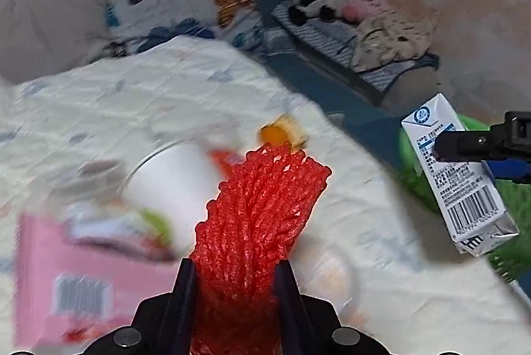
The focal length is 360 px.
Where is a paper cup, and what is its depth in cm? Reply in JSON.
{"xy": [173, 184], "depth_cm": 23.3}
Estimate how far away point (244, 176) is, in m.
0.16
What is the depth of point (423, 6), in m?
1.00
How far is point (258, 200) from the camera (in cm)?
14.9
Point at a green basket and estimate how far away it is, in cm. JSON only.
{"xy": [513, 255], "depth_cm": 26.7}
